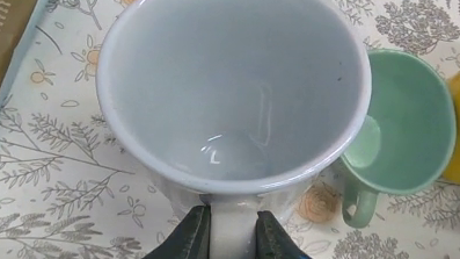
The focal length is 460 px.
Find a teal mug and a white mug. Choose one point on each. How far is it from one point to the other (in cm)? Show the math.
Teal mug: pixel (400, 152), depth ≈ 32.2 cm
White mug: pixel (235, 73), depth ≈ 18.4 cm
Difference in the image plane ≈ 12.0 cm
Depth difference = 32.2 − 18.4 = 13.8 cm
Straight-line distance = √(difference in the image plane² + depth difference²) = √(12.0² + 13.8²) = 18.3 cm
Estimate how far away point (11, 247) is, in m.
0.289
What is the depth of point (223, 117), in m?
0.196
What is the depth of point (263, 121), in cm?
19.3
